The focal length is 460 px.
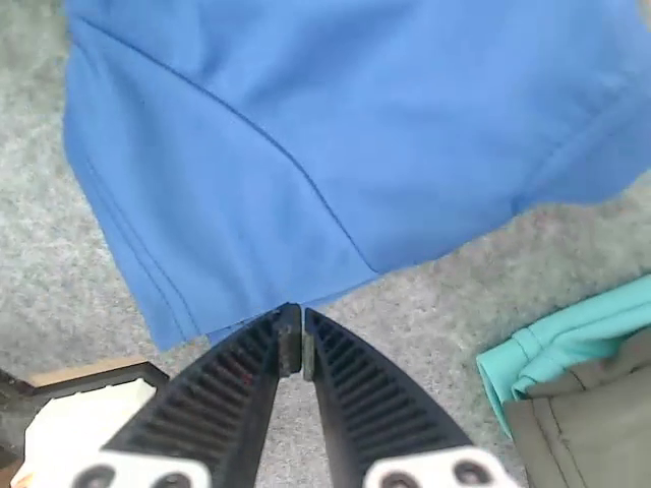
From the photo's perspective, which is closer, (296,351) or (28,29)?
(296,351)

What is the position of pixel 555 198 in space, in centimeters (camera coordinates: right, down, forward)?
(8.0, -1.7, 16.8)

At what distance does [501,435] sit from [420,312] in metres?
0.089

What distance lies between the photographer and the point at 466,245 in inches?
7.76

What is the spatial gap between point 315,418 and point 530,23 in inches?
7.68

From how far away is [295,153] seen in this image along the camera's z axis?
0.179m

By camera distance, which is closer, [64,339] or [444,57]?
[444,57]

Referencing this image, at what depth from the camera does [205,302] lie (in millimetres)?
205

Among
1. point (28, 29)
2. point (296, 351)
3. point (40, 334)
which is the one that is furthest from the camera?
point (40, 334)

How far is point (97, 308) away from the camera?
0.205 meters

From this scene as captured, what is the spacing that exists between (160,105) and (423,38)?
0.099m

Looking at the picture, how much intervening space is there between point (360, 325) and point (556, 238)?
9.3cm

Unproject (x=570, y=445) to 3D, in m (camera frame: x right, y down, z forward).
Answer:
(0.092, 0.079, 0.180)

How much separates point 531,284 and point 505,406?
54 millimetres

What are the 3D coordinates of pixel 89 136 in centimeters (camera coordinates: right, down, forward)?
(-9.3, -4.1, 17.5)

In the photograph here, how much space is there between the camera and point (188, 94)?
17.0 cm

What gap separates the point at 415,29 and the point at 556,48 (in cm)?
5.0

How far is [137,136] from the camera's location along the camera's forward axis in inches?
6.91

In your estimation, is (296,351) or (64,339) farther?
(64,339)

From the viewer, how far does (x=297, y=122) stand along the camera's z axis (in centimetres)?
17.5

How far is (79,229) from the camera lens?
19.0 cm

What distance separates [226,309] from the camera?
20.6 cm

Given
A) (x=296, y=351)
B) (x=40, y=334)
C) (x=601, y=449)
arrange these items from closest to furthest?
(x=296, y=351) < (x=601, y=449) < (x=40, y=334)
